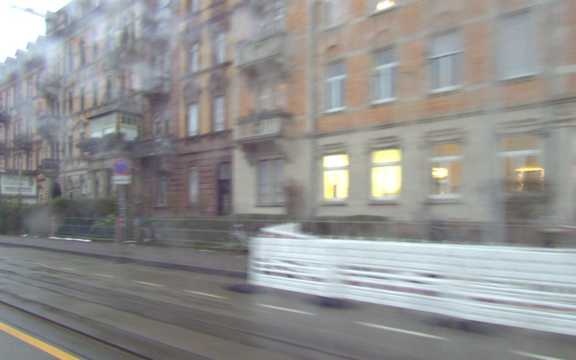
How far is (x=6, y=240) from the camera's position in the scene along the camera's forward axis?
22.6 meters

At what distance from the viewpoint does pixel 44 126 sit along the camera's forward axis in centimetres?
3735

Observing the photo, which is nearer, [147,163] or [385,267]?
[385,267]

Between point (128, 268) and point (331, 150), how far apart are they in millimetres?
10876

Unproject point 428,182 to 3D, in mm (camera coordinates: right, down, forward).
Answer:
(5431, 100, 16999)

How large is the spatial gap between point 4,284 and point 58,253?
9228mm

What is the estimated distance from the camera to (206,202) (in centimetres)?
2082

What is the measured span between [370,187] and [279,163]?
5.23m

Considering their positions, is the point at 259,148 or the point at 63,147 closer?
the point at 259,148

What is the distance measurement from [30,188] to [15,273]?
85.7 ft

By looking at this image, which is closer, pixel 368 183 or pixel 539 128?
pixel 539 128

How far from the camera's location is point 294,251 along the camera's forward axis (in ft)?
26.4

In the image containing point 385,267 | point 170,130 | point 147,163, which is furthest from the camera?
point 170,130

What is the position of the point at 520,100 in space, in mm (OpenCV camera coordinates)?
(7825, -2597, 15146)

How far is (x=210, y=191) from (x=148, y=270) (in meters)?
13.2

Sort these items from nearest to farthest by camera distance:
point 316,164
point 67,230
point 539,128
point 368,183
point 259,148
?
point 539,128, point 368,183, point 316,164, point 259,148, point 67,230

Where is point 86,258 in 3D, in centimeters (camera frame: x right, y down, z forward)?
(-721, 274, 1504)

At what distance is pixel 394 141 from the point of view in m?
18.0

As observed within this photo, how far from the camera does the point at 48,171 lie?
123ft

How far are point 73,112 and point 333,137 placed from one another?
2801cm

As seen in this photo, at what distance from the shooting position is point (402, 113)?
701 inches

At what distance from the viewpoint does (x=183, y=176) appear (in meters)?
26.6

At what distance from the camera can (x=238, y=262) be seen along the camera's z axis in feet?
41.0
